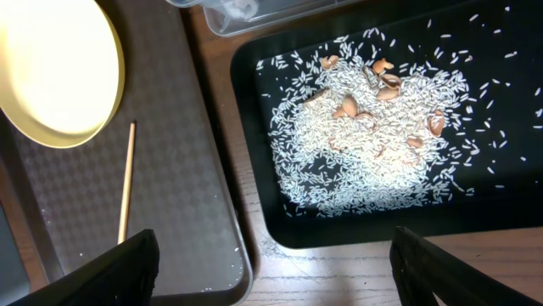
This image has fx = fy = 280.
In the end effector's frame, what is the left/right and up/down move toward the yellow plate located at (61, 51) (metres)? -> 0.242 m left, 0.046 m up
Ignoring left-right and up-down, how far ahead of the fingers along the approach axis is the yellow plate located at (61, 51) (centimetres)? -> around 26.1 cm
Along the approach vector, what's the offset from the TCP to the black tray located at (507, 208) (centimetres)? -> around 11.8 cm
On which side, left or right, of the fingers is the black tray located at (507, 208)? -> right
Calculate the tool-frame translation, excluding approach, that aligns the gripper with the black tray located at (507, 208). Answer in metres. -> 0.200 m right, 0.067 m down
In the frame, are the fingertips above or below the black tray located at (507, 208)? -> below
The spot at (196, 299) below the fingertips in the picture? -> yes
